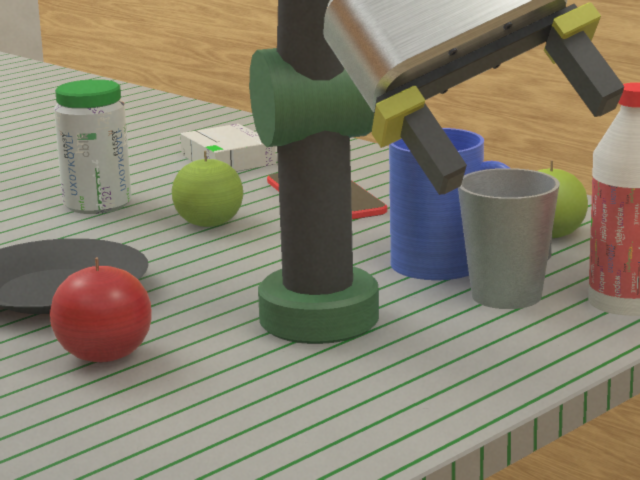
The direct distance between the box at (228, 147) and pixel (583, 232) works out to 42 centimeters.
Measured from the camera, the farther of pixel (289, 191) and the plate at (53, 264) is the plate at (53, 264).
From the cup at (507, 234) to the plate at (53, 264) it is 42 centimeters.
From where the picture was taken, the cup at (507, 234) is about 120 centimeters away.
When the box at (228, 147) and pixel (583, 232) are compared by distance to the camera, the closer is pixel (583, 232).
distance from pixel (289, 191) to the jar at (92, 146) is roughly 37 centimeters
